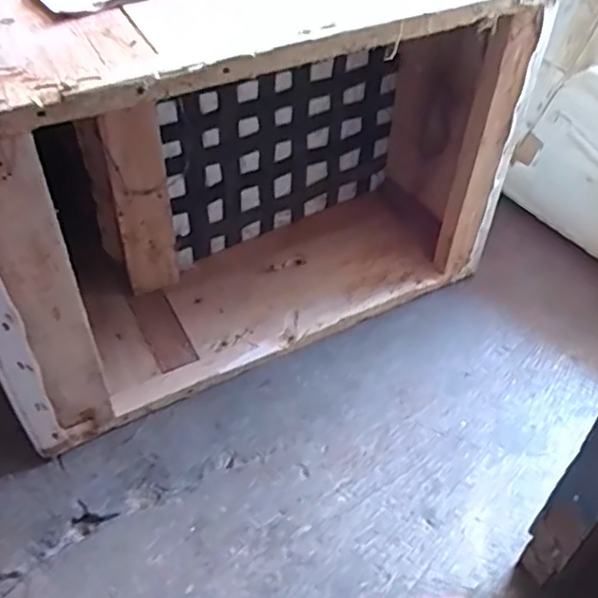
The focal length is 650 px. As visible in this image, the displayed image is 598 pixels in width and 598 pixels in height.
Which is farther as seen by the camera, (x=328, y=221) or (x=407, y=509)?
(x=328, y=221)

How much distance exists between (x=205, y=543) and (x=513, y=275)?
2.161 feet

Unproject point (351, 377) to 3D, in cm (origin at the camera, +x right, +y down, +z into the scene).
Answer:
(7.7, 11.2, 95.3)

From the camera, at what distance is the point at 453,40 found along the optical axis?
0.887 meters

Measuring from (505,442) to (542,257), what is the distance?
0.383 m

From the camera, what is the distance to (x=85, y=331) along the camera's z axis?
28.73 inches

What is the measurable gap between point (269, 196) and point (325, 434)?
396mm

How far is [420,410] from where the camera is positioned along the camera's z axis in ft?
3.052

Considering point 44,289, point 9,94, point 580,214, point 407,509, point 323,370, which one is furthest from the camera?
point 580,214

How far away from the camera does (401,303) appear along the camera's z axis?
1.043 meters

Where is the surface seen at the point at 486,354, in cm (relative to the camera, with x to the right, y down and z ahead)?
(28.8, 8.3, 100.1)

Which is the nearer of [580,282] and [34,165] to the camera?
[34,165]

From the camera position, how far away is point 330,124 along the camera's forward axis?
3.396 ft

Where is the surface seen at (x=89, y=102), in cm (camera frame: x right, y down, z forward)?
(-17.8, -16.8, 54.0)

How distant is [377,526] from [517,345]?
376 mm

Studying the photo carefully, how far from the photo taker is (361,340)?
99.4cm

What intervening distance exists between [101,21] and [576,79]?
30.30 inches

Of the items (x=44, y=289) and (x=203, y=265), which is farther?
(x=203, y=265)

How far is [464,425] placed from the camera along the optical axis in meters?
0.916

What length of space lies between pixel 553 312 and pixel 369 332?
31.1 cm

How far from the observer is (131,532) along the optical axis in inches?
31.74

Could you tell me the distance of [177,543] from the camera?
79.7 centimetres

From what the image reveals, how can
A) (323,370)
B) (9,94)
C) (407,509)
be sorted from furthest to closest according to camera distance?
(323,370)
(407,509)
(9,94)
